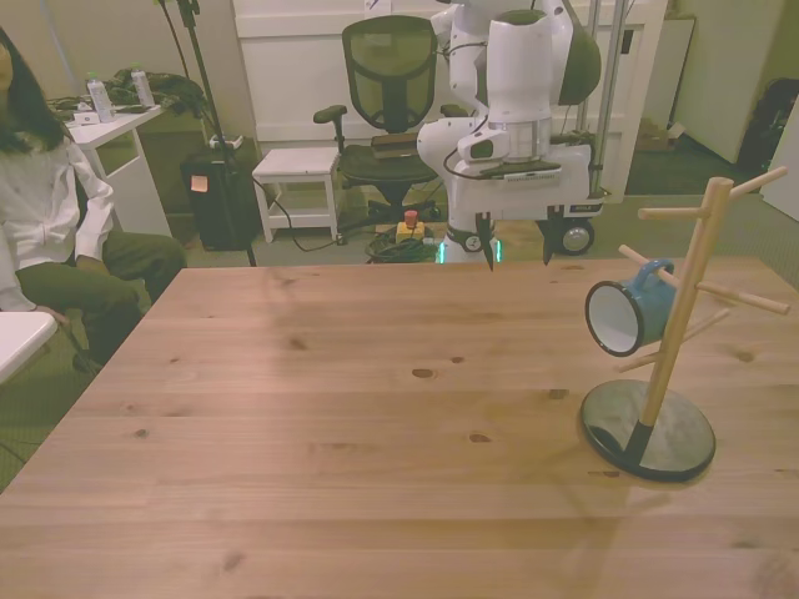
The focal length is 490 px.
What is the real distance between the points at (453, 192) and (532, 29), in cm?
22.5
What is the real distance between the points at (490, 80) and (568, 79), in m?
0.128
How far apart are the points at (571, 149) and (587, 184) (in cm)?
5.5
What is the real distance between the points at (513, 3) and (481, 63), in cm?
20.7
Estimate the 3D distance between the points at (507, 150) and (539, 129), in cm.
4.9
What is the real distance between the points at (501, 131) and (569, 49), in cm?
16.1
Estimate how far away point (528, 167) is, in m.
0.684
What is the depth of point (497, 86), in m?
0.640
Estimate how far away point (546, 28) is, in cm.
60.5
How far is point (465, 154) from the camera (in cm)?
67.5
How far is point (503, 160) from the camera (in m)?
0.692
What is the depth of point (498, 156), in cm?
67.2
